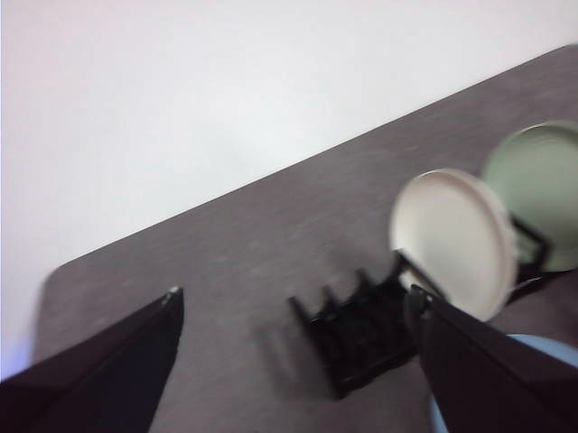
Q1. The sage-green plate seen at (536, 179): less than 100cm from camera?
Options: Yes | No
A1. Yes

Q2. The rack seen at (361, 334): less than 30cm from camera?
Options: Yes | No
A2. No

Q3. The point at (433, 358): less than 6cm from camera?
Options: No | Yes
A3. No

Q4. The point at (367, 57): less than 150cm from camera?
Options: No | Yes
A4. Yes

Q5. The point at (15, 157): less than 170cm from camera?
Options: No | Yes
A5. Yes

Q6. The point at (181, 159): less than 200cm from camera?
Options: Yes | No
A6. Yes

